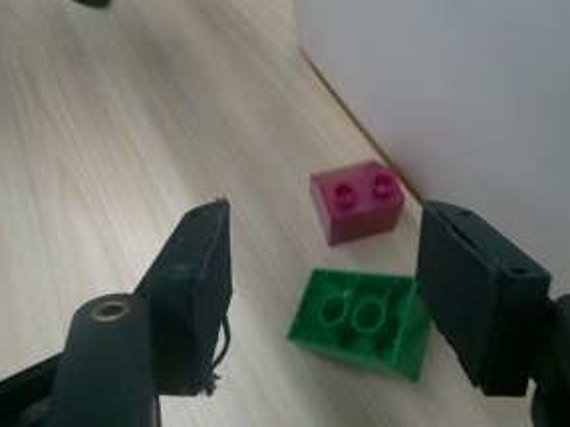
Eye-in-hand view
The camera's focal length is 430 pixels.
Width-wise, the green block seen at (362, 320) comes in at 3.2 centimetres.
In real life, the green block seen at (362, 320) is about 5.0 centimetres long.
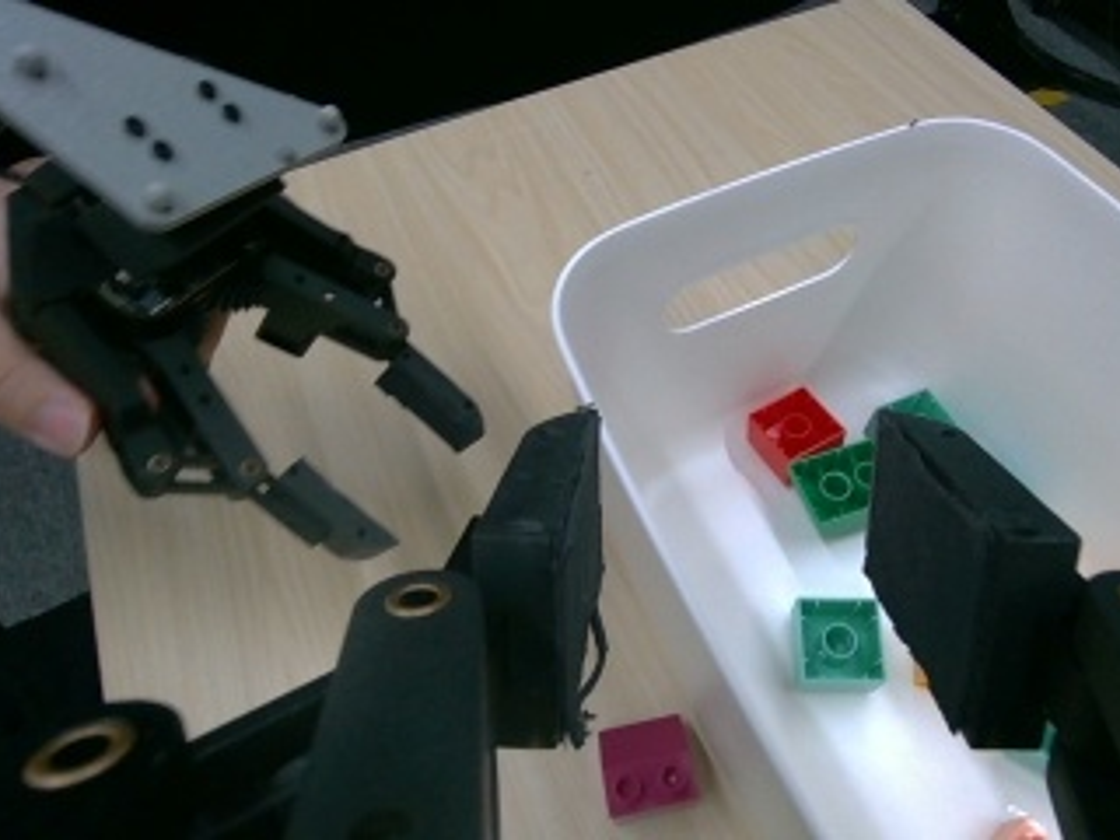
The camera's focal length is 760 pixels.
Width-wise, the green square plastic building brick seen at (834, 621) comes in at 3.2 centimetres.
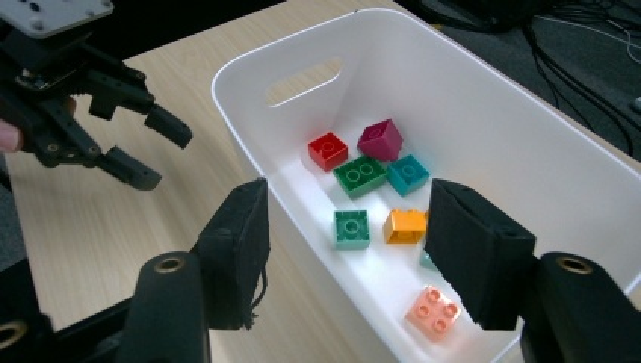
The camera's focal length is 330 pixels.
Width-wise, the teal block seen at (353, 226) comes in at 3.0 centimetres.
